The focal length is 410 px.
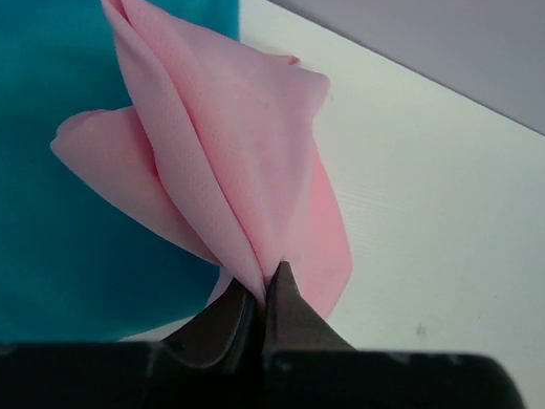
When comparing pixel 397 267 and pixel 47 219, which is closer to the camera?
pixel 47 219

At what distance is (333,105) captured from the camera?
35.1 centimetres

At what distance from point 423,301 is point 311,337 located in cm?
39.6

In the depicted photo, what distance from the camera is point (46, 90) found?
223mm

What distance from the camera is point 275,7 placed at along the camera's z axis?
12.35 inches

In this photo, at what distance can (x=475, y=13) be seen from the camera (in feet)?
0.937

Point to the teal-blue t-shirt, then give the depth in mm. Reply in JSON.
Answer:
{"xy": [36, 216], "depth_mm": 231}

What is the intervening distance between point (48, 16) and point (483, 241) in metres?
0.473

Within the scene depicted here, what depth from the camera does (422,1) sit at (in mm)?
286

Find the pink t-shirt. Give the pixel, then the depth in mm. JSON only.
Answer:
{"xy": [229, 143], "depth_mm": 126}

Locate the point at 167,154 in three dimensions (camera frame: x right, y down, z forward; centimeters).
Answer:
(-3.1, -1.5, 12.4)

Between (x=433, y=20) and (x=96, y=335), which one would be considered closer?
(x=96, y=335)

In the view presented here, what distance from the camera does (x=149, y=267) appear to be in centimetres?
26.5

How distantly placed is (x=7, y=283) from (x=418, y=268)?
1.177 ft

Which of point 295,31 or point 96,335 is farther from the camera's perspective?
point 295,31

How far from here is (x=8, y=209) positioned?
224 mm

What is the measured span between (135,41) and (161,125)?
0.94 inches

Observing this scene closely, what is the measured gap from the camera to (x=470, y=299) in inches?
18.76

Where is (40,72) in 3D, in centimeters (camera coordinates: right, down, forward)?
(-12.1, -6.9, 22.0)
